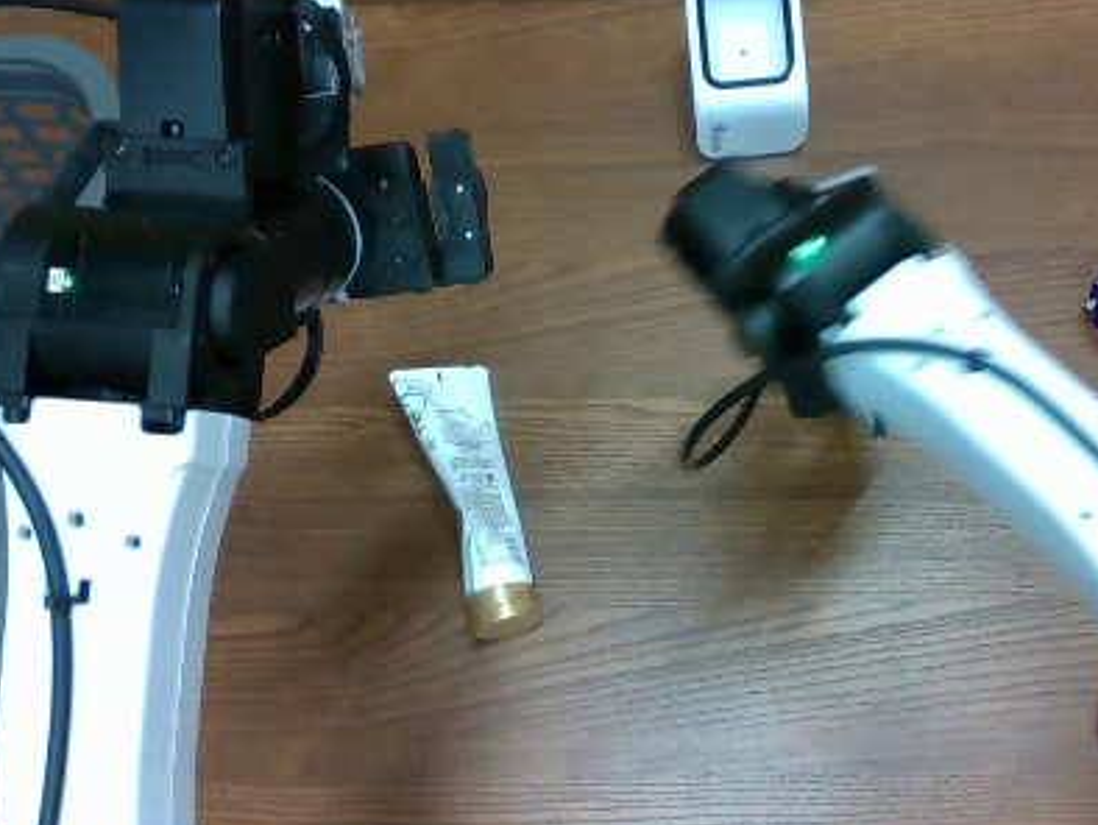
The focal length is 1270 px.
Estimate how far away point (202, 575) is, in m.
0.419
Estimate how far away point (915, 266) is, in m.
0.541
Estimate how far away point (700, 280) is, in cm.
66.3
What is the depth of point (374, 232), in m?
0.560
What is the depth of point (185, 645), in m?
0.411
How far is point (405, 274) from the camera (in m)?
0.566
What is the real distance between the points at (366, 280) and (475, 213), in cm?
5.7
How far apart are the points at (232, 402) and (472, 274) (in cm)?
18.5
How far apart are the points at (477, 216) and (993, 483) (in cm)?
25.5
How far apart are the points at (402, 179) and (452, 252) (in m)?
0.043
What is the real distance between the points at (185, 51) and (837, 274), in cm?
26.9
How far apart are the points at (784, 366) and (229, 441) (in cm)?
26.2
